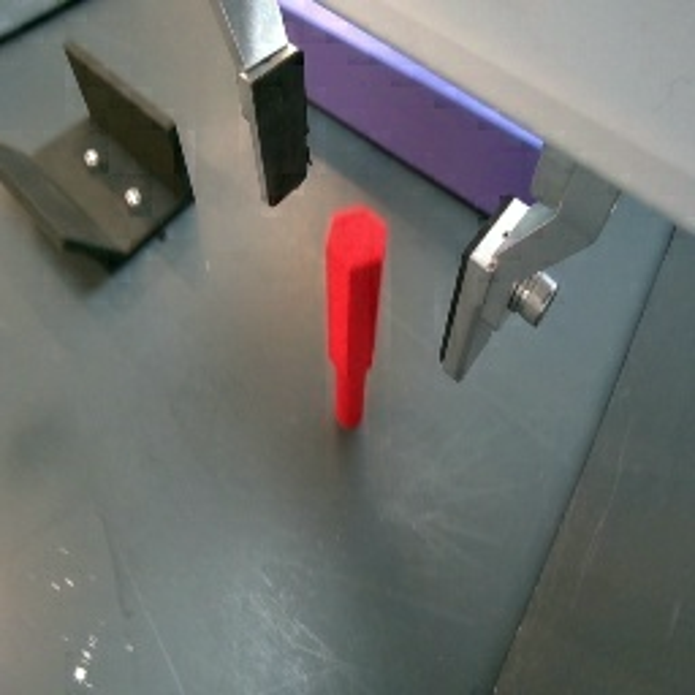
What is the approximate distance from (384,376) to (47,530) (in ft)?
0.587

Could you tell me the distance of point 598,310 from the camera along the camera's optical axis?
26.1cm

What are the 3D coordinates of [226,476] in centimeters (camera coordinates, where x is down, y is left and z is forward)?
(4.9, 5.7, 21.5)

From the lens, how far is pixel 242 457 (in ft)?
0.720

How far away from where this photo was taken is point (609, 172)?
0.215ft

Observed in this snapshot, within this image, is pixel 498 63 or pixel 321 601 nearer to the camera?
pixel 498 63

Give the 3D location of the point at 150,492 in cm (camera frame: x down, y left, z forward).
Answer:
(5.5, 9.5, 21.1)

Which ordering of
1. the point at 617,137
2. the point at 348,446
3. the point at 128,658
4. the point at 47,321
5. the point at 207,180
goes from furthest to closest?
the point at 207,180, the point at 47,321, the point at 348,446, the point at 128,658, the point at 617,137

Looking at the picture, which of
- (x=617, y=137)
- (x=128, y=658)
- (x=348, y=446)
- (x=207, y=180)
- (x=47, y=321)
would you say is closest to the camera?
(x=617, y=137)

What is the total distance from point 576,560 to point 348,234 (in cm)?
14.3

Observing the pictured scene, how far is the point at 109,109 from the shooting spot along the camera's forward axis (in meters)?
0.302

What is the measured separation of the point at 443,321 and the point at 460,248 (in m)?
0.049

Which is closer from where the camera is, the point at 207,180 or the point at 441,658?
the point at 441,658

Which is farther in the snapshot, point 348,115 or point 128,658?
point 348,115

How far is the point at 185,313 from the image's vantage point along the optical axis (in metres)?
0.259

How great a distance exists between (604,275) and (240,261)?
0.237 m

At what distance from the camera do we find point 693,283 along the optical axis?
24.1cm

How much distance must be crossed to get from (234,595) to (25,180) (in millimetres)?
239

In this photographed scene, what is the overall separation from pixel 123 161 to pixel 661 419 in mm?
356

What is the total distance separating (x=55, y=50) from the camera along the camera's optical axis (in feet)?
1.274

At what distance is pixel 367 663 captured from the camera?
180 millimetres

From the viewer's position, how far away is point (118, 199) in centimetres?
29.4

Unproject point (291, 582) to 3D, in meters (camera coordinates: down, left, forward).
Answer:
(0.081, 0.022, 0.194)
